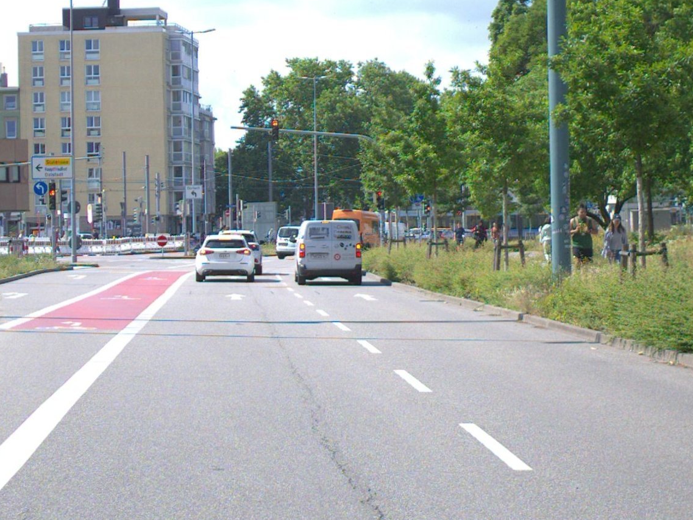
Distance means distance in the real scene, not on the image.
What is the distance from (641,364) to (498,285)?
18.1 m

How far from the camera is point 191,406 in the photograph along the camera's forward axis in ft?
55.6

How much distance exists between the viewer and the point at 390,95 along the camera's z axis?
71.0 meters

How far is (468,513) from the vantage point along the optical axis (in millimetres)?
10916

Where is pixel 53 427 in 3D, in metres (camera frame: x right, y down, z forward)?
(-2.11, 1.20, 15.01)

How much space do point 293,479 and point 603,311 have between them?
17.8 metres

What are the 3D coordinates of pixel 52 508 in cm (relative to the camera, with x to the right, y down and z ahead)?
(-152, 127, 1075)

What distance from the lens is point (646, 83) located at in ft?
94.2

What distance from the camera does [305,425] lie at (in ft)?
51.1

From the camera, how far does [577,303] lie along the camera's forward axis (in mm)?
32155

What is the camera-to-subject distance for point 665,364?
887 inches

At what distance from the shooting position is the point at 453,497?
11506 millimetres

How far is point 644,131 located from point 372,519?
18790mm

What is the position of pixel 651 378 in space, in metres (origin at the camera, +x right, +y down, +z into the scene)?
(2.98, 1.15, 20.61)

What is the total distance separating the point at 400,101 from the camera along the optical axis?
70723 millimetres

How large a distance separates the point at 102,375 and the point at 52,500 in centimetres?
910
